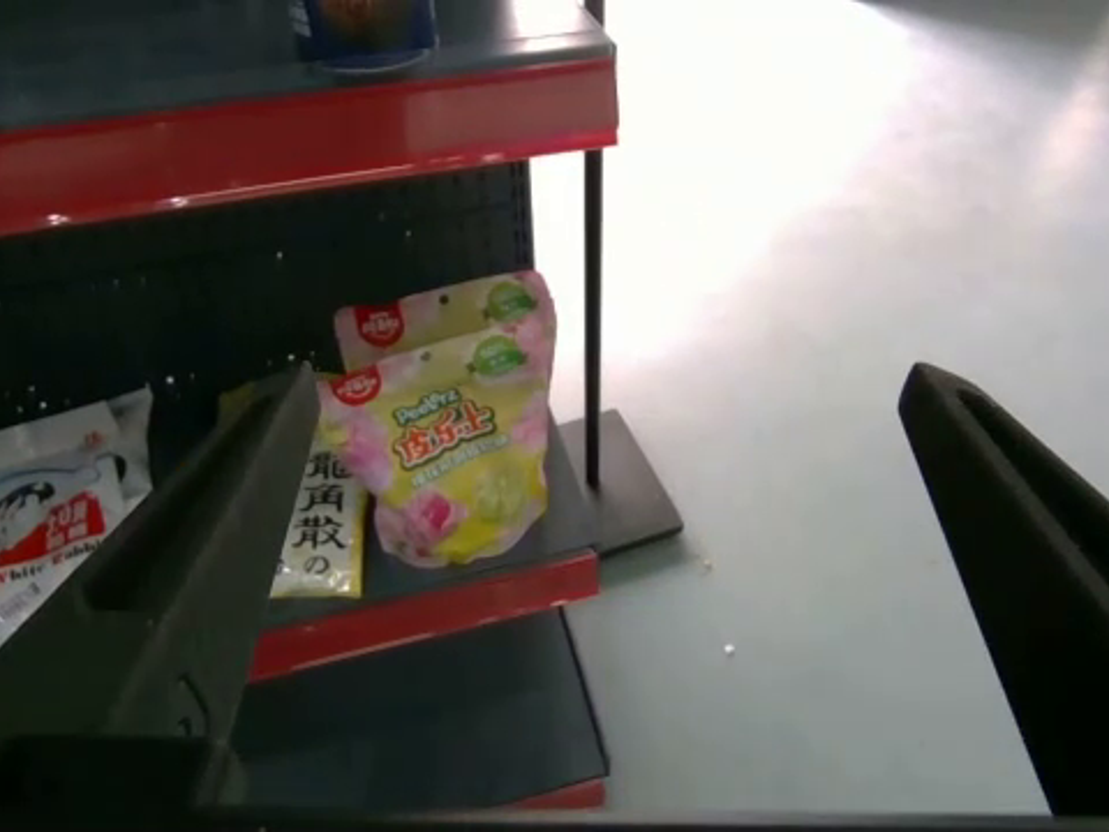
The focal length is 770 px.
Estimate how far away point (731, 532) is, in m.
1.368
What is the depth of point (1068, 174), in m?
2.131
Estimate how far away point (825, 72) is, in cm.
248.6
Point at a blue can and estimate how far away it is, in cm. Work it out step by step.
Pixel: (398, 38)
Opposite edges: (296, 35), (435, 35)
Size in pixels = 435 - 296 = 139 px
Real size: about 6.1 cm
Distance from the camera = focal length * real size / size in pixels = 770 * 6.1 / 139 = 33.8 cm
